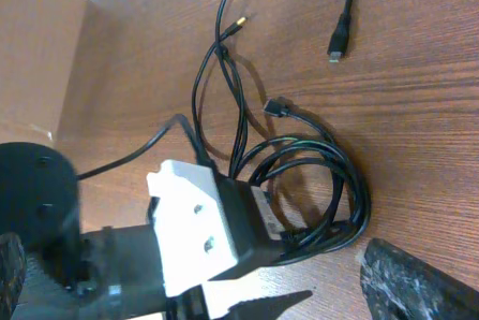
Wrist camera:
Question: Looking at the gripper, is the black plug @ (341, 34) off to its left or its right?
Answer: right

Question: Tell me the along-axis distance from the gripper's tips to the black plug @ (341, 34). Write numbers in words.
Answer: twenty-five centimetres

